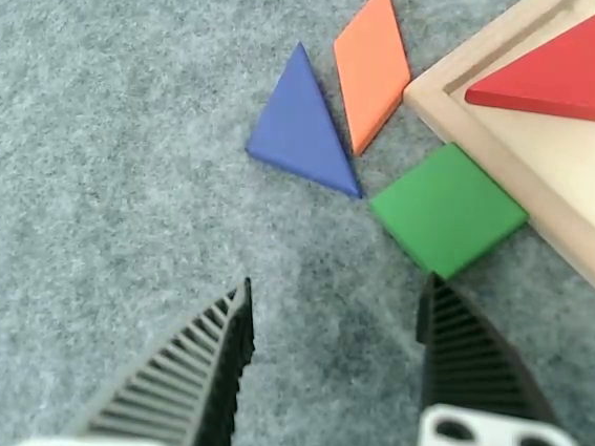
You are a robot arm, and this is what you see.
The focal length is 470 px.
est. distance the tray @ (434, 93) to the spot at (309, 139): 47 mm.
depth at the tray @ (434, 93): 167 mm.
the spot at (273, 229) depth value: 173 mm.
